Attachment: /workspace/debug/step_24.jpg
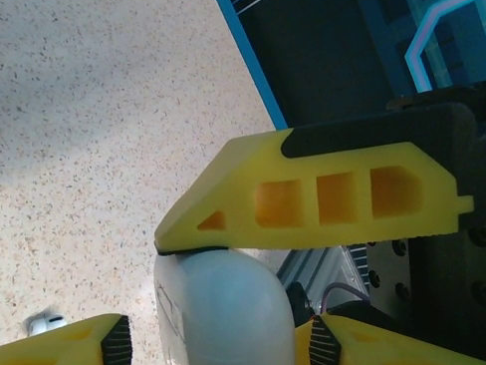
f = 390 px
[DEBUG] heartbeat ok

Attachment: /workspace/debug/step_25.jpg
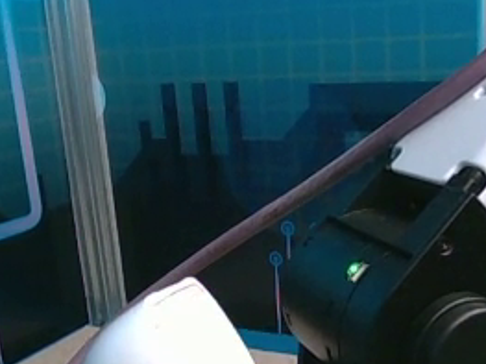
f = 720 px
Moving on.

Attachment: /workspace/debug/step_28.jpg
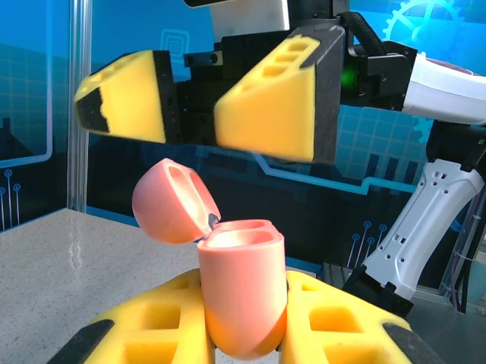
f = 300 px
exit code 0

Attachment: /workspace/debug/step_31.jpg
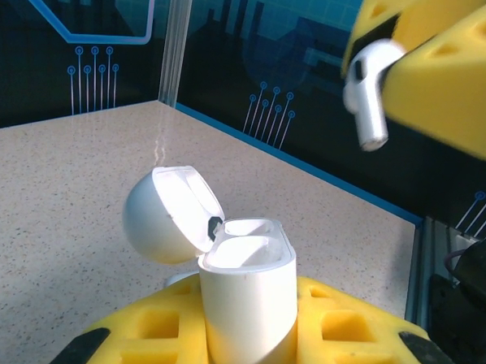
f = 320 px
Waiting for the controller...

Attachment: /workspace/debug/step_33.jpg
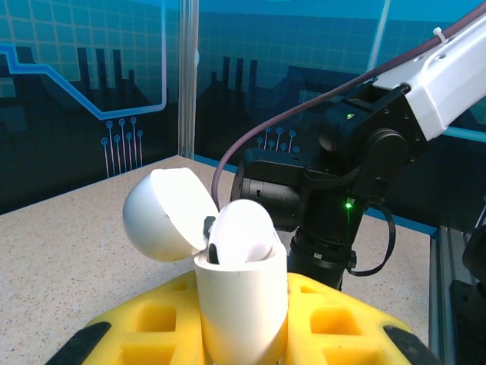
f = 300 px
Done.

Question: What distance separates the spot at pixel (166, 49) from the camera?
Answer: 81.2 centimetres.

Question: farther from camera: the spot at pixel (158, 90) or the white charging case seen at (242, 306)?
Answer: The spot at pixel (158, 90).

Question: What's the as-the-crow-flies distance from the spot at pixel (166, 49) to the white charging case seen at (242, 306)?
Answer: 87.3 centimetres.

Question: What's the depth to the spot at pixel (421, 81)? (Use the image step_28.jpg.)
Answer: 29.5 centimetres.

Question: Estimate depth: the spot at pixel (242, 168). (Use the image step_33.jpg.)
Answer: 26.3 centimetres.

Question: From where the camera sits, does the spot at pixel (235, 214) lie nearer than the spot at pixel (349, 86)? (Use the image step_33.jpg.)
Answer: Yep.

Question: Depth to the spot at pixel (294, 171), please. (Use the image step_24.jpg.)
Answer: 8.0 centimetres.

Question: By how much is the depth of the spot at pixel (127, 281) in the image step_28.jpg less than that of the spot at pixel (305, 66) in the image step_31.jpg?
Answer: 13.9 centimetres.

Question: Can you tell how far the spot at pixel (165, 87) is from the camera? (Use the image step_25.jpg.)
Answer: 89.1 centimetres.

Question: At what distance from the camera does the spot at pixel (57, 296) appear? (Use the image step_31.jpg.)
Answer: 32.1 centimetres.

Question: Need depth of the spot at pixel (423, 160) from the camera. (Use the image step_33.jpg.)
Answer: 64.6 centimetres.

